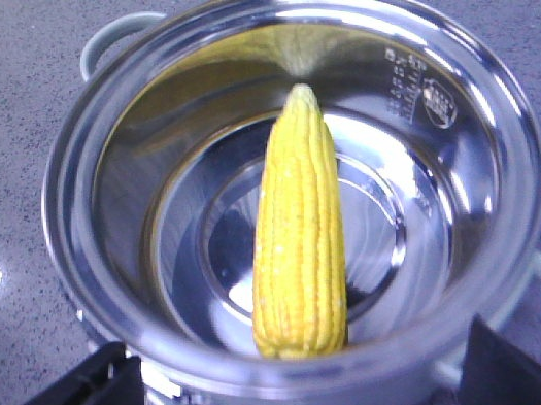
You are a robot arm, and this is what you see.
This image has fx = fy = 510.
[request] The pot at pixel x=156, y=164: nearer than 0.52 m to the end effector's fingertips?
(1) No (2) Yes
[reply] 2
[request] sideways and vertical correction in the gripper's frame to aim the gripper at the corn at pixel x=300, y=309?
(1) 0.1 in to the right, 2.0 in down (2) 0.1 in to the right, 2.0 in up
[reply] 1
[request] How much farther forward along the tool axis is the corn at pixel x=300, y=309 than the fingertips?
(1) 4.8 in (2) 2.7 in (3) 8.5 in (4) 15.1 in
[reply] 1
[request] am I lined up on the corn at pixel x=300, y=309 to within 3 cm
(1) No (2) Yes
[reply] 1
